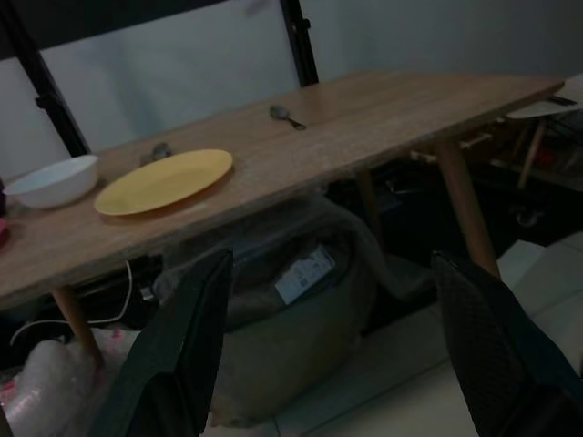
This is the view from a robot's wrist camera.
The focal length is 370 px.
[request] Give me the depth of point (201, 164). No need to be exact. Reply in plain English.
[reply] The camera sees point (201, 164) at a depth of 24 inches.
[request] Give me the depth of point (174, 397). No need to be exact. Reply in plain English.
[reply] The camera sees point (174, 397) at a depth of 3 inches.
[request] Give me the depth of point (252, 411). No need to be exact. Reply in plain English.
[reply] The camera sees point (252, 411) at a depth of 35 inches.
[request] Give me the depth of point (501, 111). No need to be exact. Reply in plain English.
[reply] The camera sees point (501, 111) at a depth of 23 inches.
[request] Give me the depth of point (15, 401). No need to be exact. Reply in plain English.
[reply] The camera sees point (15, 401) at a depth of 34 inches.
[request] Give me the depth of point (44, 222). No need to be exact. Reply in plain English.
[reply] The camera sees point (44, 222) at a depth of 23 inches.
